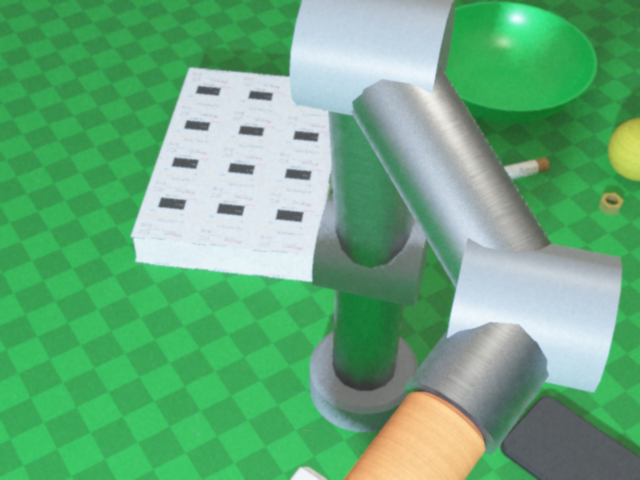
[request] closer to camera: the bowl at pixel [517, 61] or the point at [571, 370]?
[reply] The point at [571, 370]
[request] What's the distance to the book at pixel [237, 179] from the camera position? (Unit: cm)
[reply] 97.0 cm
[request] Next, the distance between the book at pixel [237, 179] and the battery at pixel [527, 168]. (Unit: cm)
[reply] 29.1 cm
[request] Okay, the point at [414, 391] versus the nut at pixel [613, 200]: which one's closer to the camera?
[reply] The point at [414, 391]
